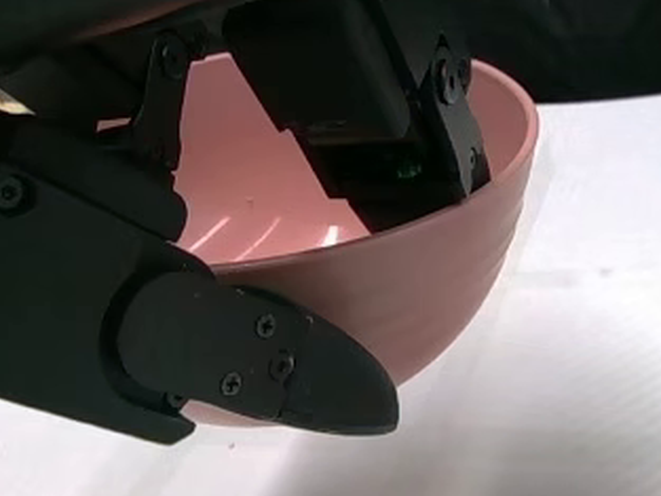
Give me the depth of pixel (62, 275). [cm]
around 9.6 cm
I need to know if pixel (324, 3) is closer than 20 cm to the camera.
yes
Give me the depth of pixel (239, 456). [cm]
around 28.5 cm
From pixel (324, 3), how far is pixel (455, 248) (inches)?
around 2.1 in
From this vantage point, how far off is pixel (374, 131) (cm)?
around 12.7 cm
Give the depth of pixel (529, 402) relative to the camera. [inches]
around 10.3 in
